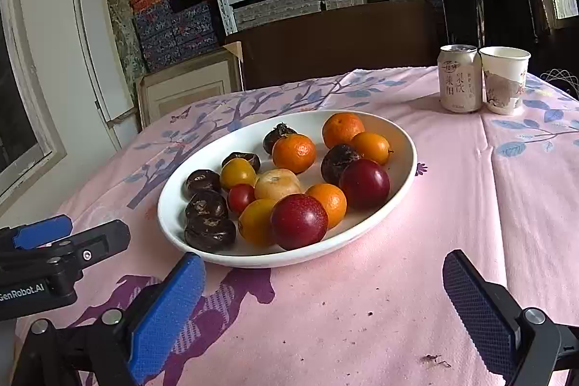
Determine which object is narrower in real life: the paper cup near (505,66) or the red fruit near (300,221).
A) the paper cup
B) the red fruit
B
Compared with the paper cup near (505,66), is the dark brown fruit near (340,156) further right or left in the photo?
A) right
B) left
B
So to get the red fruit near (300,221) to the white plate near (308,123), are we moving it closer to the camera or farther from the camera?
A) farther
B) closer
A
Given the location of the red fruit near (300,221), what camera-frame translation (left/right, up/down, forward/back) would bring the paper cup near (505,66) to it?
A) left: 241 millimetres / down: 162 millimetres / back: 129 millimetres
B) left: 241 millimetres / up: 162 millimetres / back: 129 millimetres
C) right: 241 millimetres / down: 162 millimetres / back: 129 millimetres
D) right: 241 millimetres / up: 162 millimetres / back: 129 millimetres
A
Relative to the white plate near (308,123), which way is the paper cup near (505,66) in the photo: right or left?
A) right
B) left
A
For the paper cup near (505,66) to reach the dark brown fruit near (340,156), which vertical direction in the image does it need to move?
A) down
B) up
A
